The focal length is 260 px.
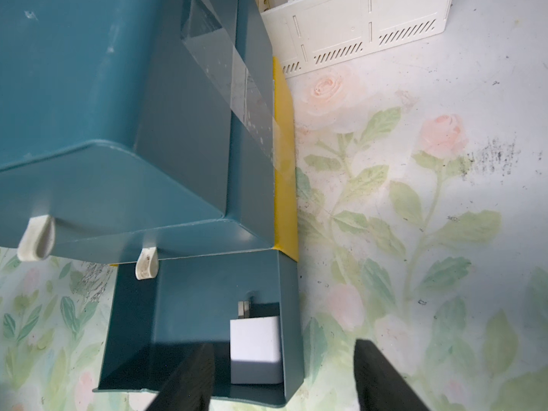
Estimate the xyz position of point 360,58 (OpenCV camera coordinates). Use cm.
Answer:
(11.2, -17.7, 33.3)

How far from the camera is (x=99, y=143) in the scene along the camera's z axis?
0.265ft

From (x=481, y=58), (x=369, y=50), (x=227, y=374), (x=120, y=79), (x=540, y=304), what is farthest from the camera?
(x=369, y=50)

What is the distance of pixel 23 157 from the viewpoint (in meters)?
0.088

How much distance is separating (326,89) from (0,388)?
1.960 ft

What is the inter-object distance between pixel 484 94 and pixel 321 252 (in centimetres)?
22.8

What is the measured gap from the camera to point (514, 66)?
26.6 centimetres

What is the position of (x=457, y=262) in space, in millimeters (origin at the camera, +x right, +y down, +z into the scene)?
(163, 47, 229)

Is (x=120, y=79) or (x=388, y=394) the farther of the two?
(x=120, y=79)

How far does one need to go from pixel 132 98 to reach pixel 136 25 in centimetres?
3.0

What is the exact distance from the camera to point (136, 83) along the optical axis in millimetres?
91

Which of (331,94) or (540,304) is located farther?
(331,94)

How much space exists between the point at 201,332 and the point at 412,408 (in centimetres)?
26.6

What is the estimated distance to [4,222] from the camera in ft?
0.451

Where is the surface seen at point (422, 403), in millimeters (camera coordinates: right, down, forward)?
(37, 46, 65)

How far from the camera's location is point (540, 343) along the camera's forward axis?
0.196 m

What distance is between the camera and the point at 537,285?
207 mm

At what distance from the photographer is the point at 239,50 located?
7.49 inches

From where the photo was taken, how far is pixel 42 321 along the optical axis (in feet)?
1.253

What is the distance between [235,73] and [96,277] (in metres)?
0.354

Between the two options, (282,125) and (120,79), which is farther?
(282,125)

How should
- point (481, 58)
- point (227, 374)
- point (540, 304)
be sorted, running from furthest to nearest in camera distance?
point (481, 58) → point (227, 374) → point (540, 304)

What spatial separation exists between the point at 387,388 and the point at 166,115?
0.370 feet
